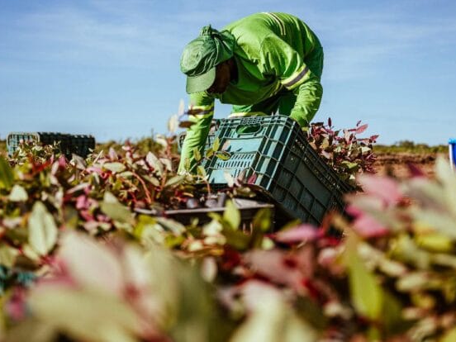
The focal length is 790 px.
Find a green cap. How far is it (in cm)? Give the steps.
Pixel: (205, 58)
Edges: (187, 92), (221, 31)
Span in pixels = sqrt((221 - 187)^2 + (92 - 31)^2) = 70 px
Physical span ≈ 28.3 cm
Distance from the camera = focal length * physical span / span in pixels = 790 * 28.3 / 70 = 319.4 cm
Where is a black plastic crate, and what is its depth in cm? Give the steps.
Pixel: (278, 166)
Edges: (219, 128), (343, 207)
Span in pixels = sqrt((343 - 219)^2 + (207 - 128)^2) = 147 px
Physical span ≈ 49.5 cm
Distance from the camera = focal length * physical span / span in pixels = 790 * 49.5 / 147 = 266.0 cm
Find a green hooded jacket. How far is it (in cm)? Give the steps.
Pixel: (263, 75)
Edges: (178, 169), (311, 30)
Span in pixels = sqrt((311 - 178)^2 + (169 - 30)^2) = 192 px
Physical span ≈ 82.4 cm
Distance from the camera = focal length * physical span / span in pixels = 790 * 82.4 / 192 = 339.0 cm
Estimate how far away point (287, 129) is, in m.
2.61
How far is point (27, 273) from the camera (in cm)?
176.3
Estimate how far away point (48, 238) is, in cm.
175.8
